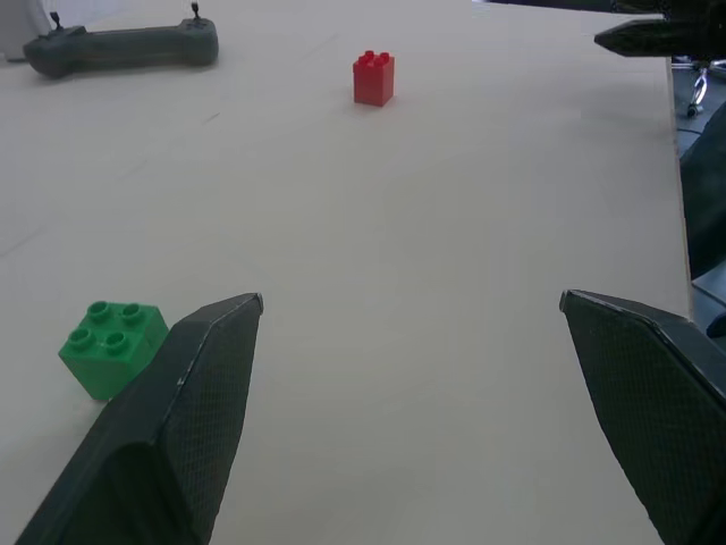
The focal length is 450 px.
Distance of the green cube at (112, 345) from the lens, in inches? Roughly is fine.
7 in

Is the spot at (725, 414) further away from the camera than the spot at (641, 27)? Return a boolean.
false

How far back from the lens is the spot at (640, 475), in inches? Roughly is fine.
3 in

